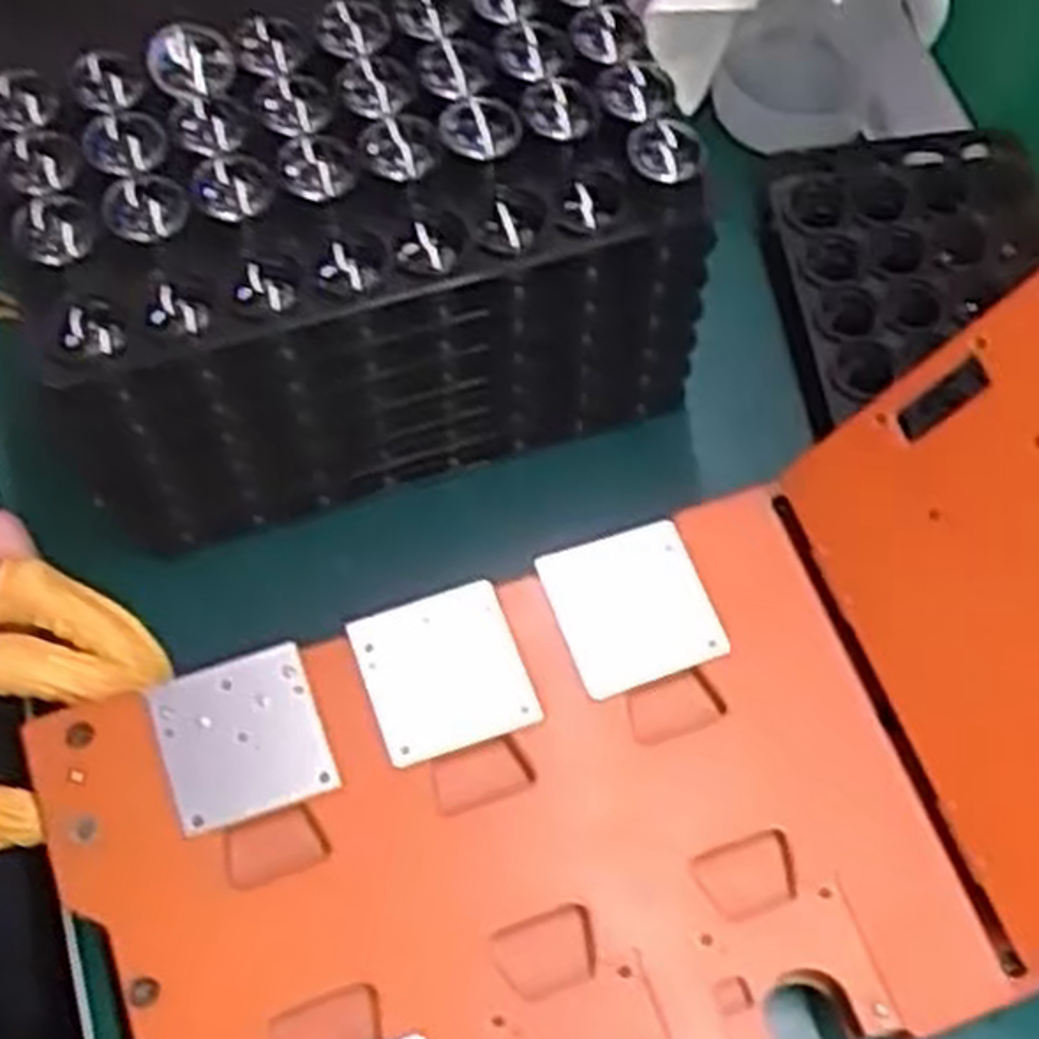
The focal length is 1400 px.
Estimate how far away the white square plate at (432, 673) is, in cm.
41.2
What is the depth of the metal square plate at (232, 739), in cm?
40.0
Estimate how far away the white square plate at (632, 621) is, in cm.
42.4
